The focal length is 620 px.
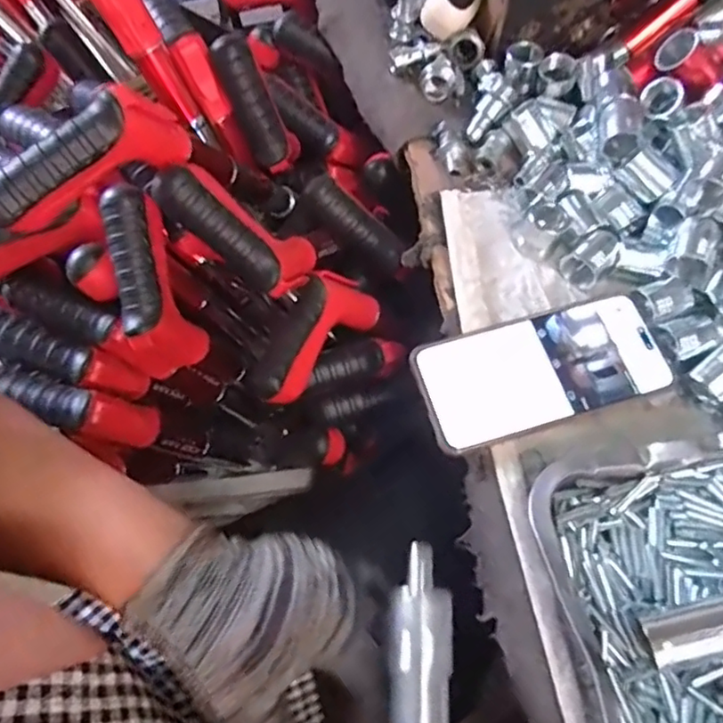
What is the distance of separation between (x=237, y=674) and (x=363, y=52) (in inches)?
19.90

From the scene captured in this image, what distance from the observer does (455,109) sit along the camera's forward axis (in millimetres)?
517

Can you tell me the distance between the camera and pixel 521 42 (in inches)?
19.56

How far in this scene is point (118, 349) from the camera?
0.462m

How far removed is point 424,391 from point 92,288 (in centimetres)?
24.4

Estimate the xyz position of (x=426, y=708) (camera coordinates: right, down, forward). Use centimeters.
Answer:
(2.7, 14.7, 26.3)

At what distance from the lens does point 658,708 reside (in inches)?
12.59

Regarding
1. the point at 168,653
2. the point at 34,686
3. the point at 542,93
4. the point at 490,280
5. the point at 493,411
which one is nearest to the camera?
the point at 34,686

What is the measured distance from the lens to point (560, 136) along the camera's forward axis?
0.487m

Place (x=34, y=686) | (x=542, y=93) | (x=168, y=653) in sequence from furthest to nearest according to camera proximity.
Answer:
1. (x=542, y=93)
2. (x=168, y=653)
3. (x=34, y=686)

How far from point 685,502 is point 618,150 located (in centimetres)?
25.7

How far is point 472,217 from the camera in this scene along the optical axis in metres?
0.458

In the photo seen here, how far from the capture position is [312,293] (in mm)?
498

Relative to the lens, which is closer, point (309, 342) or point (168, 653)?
point (168, 653)

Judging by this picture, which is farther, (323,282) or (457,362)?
(323,282)

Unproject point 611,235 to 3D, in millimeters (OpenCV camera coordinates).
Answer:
(177, -89, 439)

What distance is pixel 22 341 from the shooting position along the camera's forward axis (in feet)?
1.526

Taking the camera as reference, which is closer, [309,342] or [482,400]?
[482,400]

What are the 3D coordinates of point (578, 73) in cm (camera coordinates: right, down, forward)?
(17.2, -22.8, 49.1)

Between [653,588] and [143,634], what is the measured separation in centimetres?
26.4

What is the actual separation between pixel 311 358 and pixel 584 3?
1.142 feet

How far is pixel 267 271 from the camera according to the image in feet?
1.456

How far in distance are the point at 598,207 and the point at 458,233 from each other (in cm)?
10.5
